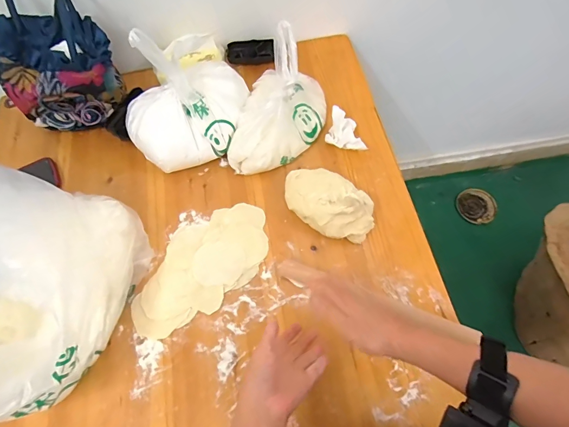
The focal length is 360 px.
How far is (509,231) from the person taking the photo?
4.510 feet

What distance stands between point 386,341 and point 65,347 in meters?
0.36

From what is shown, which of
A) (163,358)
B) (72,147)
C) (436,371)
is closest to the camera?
(436,371)

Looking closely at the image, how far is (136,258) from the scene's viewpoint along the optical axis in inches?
22.92

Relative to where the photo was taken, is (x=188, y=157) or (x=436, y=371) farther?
(x=188, y=157)

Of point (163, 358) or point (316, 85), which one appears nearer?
point (163, 358)

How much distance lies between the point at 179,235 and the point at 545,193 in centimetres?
143.1

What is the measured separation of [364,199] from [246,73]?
41.9 cm

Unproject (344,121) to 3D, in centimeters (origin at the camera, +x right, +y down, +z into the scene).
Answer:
(11.2, -17.3, 68.2)

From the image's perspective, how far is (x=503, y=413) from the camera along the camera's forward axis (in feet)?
1.05

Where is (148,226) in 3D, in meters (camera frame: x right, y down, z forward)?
(-0.238, 0.023, 0.635)

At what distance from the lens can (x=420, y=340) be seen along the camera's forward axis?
14.46 inches

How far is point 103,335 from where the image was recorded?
517 millimetres

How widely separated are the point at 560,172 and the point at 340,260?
1.28 metres

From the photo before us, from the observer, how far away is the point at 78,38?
2.081ft

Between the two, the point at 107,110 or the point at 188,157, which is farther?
the point at 107,110

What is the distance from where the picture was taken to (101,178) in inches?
26.88

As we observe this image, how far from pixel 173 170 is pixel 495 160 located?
4.137 feet

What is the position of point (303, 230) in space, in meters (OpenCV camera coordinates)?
(0.032, 0.028, 0.614)

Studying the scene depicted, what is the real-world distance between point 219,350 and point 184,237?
19.3 cm

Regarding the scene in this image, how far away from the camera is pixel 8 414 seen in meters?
0.41

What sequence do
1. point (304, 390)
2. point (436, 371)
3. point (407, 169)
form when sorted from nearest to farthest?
point (436, 371) < point (304, 390) < point (407, 169)

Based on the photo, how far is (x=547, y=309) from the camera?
1004 millimetres
